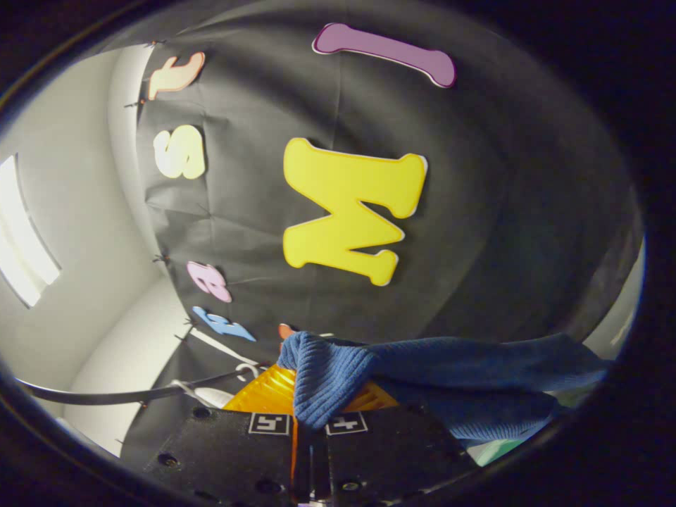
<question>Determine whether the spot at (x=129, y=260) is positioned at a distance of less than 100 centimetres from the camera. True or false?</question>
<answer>False.</answer>
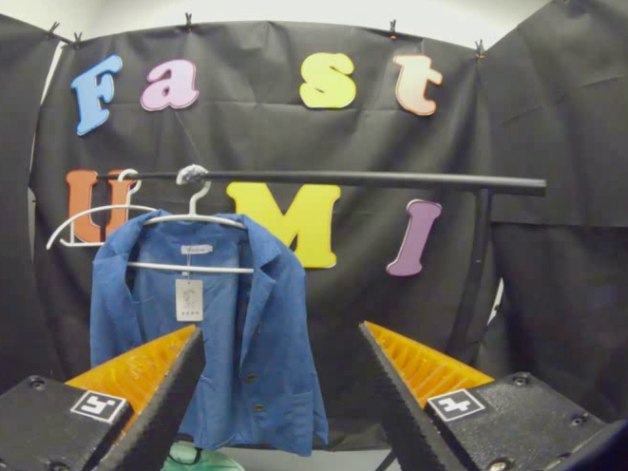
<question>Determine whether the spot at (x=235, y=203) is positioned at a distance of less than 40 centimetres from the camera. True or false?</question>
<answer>False.</answer>
